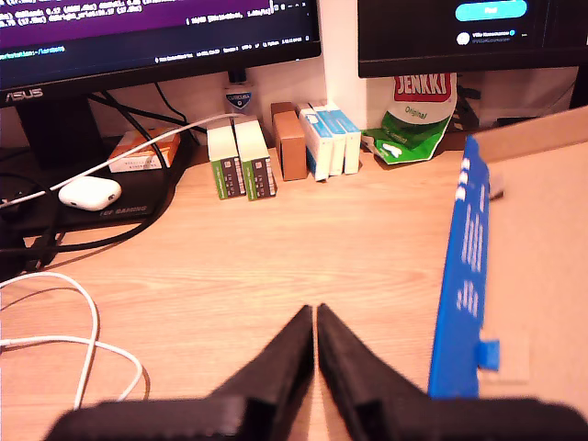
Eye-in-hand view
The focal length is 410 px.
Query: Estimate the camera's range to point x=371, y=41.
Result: About 452mm.
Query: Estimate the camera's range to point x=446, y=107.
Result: About 524mm.
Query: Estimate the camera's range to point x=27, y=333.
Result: About 328mm.
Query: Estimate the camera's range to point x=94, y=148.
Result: About 567mm.
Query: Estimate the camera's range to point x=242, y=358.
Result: About 283mm.
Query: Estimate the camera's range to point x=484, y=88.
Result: About 582mm.
